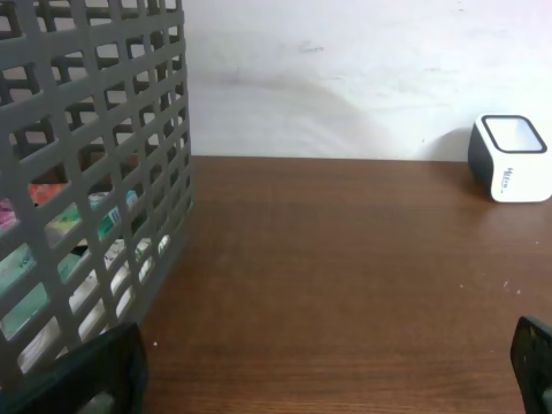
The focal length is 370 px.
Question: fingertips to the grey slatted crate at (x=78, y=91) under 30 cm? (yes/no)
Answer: Yes.

